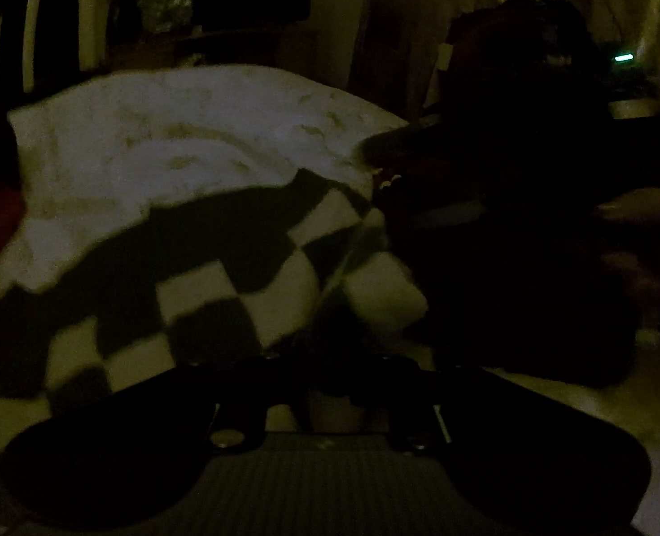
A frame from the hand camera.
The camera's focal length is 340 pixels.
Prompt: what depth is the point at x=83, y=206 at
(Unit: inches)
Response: Depth: 12.2 inches.

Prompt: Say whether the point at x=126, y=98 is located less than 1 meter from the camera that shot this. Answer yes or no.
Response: Yes.

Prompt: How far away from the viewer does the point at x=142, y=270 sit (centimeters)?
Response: Somewhere near 21.0 centimeters.

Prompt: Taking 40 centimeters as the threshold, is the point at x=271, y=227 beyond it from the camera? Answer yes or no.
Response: No.

